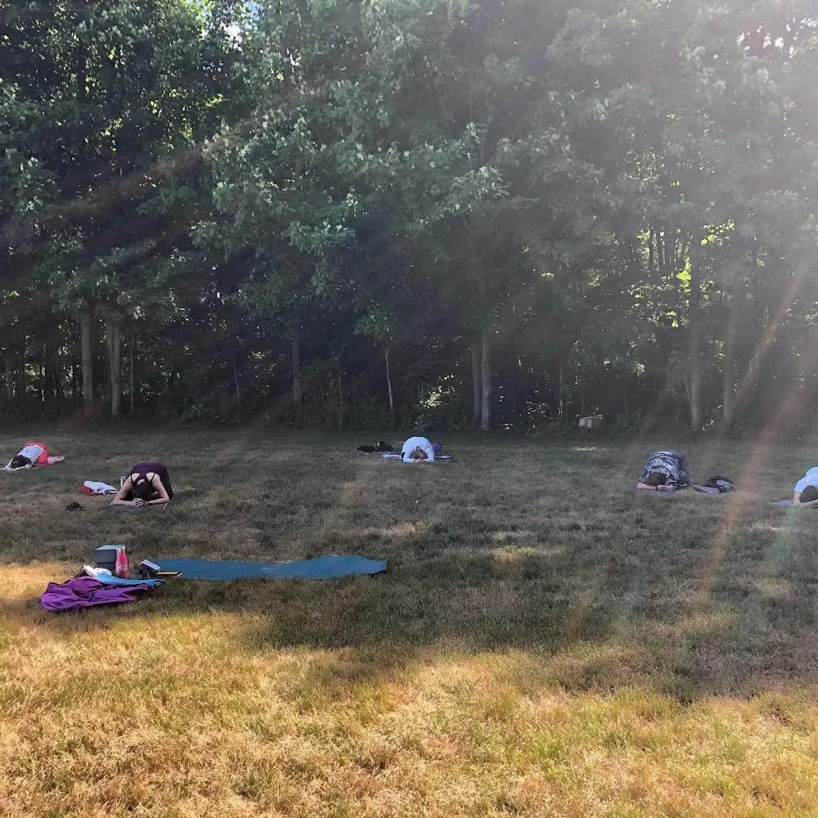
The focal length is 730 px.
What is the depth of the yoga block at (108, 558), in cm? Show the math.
Edge pixels: (93, 560), (127, 560)
Actual size ≈ 26.3 cm
Size in pixels = 127 - 93 = 34 px
Distance = focal length · actual size / size in pixels = 730 · 26.3 / 34 = 564.7 cm
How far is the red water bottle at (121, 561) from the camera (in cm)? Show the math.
Edge pixels: (122, 545), (122, 578)
Actual size ≈ 25.3 cm
Size in pixels = 578 - 545 = 33 px
Distance = focal length · actual size / size in pixels = 730 · 25.3 / 33 = 559.7 cm
